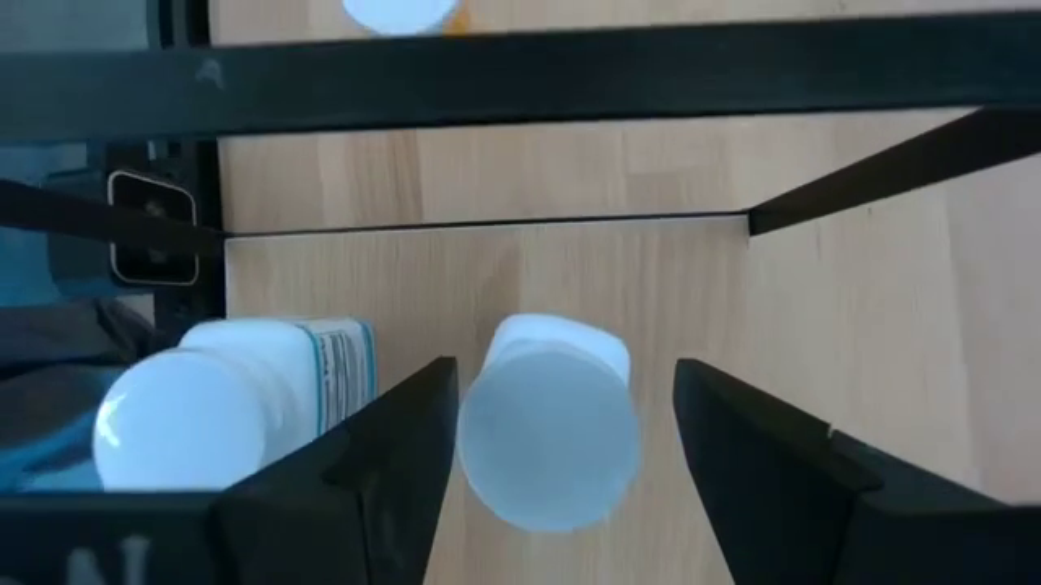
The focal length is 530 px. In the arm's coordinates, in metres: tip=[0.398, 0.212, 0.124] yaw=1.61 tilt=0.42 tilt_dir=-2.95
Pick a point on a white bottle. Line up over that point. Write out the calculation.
White bottle: pixel (545, 426)
Where the gripper would land: (573, 380)
Error right in the image: about -0.006 m
Error up in the image: about -0.010 m
Image right, in the arm's axes = (cos(yaw), sin(yaw)) = (cos(1.61), sin(1.61)) = (-0.039, 0.999)
Image up, in the arm's axes = (-sin(yaw), cos(yaw)) = (-0.999, -0.039)
Move = error right * image right + error up * image up = -0.006 * (-0.039, 0.999) + (-0.010) * (-0.999, -0.039) = (0.010, -0.006) m
Goal = tip + move = (0.398, 0.212) + (0.010, -0.006) = (0.408, 0.206) m
Distance to move = sqrt(0.010^2 + (-0.006)^2) = 0.012 m
Lined up already (within 0.02 m)? 0.012 < 0.02, so yes
